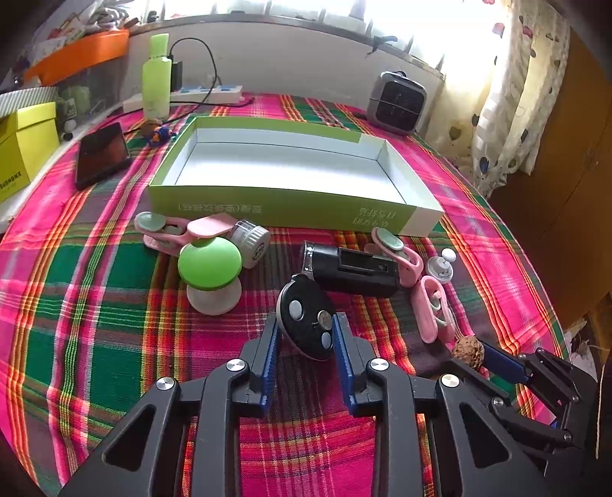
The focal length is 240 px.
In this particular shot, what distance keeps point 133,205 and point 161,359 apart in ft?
0.450

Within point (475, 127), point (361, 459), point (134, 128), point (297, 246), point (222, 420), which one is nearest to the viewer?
point (222, 420)

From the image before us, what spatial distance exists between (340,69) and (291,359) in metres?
0.691

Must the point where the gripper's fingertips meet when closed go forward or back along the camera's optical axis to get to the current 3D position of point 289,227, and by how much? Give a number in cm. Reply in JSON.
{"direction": "forward", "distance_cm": 4.8}

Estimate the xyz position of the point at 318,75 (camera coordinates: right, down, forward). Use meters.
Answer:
(0.033, -0.499, 0.494)

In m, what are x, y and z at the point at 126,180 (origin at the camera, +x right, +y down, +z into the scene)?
(-0.182, -0.080, 0.177)

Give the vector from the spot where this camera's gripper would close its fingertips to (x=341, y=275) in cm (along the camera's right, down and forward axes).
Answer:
(2.1, -2.6, 0.9)

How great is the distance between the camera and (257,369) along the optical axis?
0.256ft

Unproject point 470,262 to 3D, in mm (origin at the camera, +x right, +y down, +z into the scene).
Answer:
(174, 2, 207)

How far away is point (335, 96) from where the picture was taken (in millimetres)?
552

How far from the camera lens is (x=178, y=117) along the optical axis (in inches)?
11.33

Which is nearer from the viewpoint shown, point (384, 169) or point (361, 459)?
point (361, 459)

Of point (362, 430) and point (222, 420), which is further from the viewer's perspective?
point (362, 430)

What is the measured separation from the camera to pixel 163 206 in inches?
5.48

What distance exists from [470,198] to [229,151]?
37.8 centimetres

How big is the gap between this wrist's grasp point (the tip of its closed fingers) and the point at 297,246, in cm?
5.9

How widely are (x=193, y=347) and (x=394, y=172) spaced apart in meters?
0.269

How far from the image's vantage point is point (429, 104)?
0.584 metres

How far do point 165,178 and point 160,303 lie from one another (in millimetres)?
100

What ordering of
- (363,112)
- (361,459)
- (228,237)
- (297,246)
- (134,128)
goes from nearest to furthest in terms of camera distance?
1. (361,459)
2. (228,237)
3. (297,246)
4. (134,128)
5. (363,112)

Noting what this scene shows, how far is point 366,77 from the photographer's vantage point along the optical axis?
1.669 ft

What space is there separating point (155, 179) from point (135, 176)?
8.9cm

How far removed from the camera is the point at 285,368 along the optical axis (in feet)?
0.377

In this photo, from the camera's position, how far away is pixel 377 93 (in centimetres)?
37.5

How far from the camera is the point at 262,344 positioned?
93 millimetres

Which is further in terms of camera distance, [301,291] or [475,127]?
[475,127]

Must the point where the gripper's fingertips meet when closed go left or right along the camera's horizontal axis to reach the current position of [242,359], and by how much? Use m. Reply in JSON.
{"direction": "left", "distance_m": 0.024}
